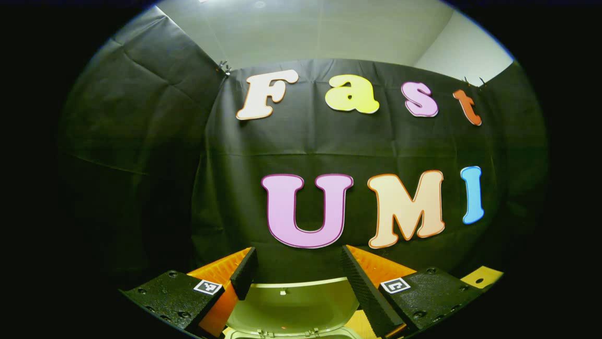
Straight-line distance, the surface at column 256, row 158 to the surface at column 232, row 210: 24.9cm.
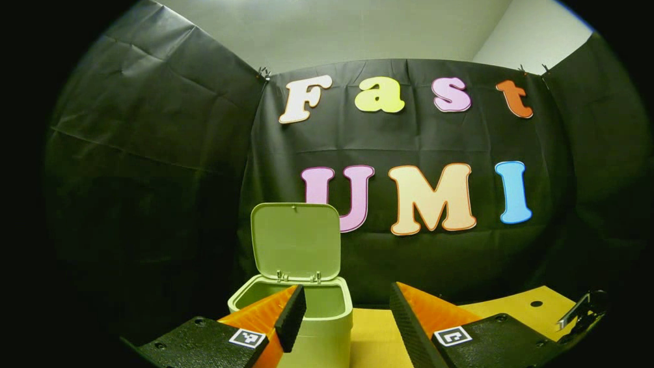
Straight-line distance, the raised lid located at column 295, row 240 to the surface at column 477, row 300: 83.6cm.
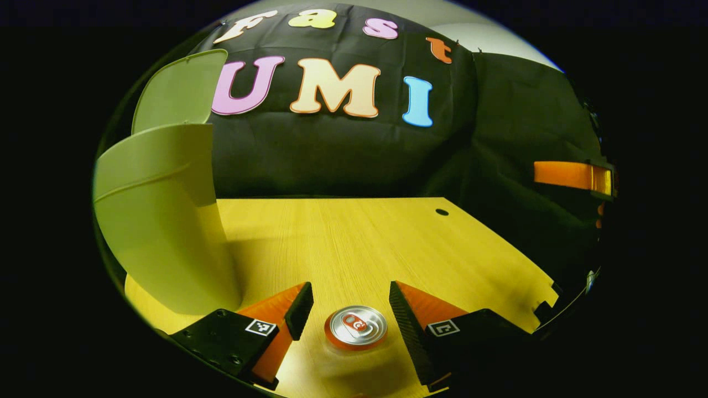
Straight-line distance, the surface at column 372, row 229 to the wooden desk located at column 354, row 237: 6.4cm.
